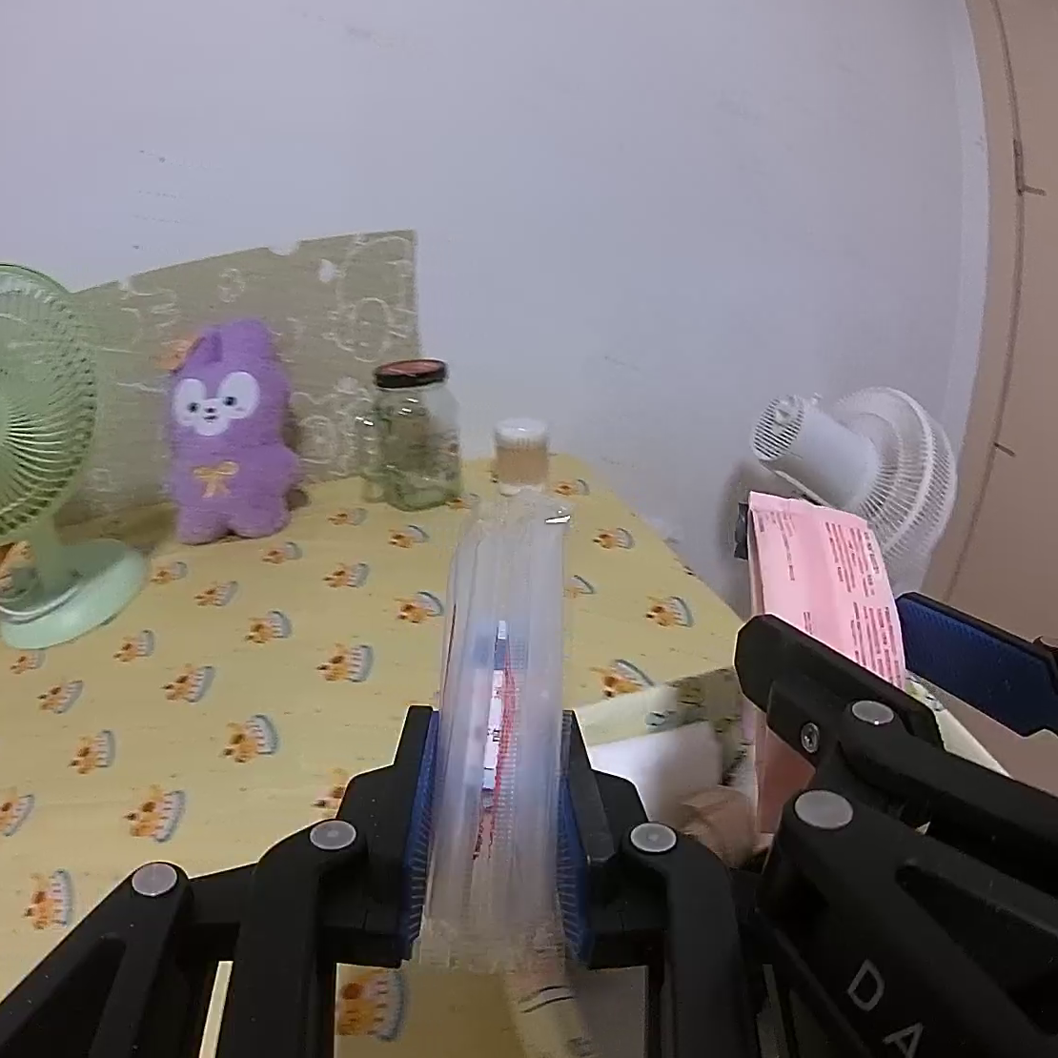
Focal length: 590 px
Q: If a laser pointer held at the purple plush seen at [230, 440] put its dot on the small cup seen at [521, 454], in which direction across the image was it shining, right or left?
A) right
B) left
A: A
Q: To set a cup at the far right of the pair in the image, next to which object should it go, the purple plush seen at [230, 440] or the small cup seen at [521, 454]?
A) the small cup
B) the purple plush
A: A
